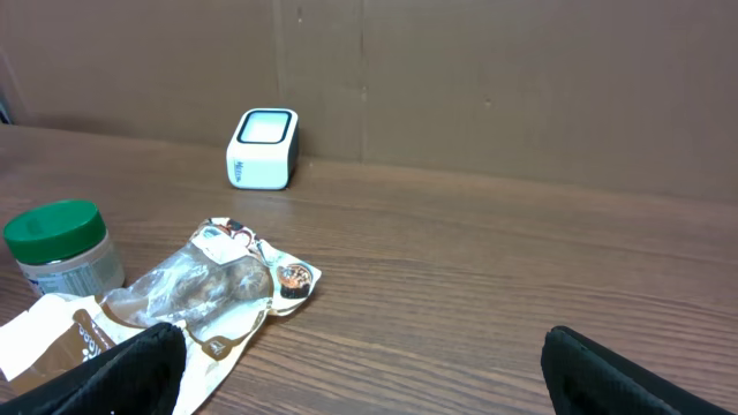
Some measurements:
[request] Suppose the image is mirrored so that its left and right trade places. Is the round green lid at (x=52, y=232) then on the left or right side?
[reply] right
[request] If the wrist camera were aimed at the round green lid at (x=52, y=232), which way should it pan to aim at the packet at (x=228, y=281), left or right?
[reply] right
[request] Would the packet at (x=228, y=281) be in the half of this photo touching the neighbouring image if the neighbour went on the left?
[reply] yes
